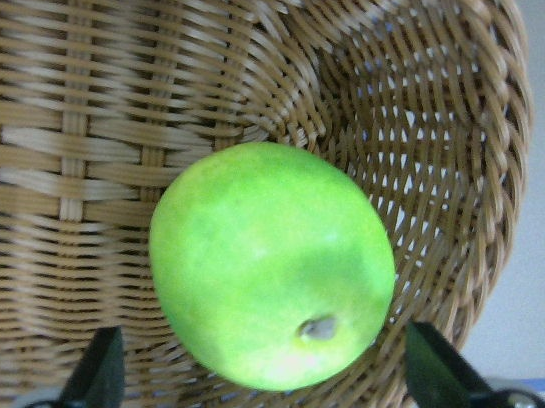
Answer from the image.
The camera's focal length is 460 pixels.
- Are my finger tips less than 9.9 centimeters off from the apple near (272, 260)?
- yes
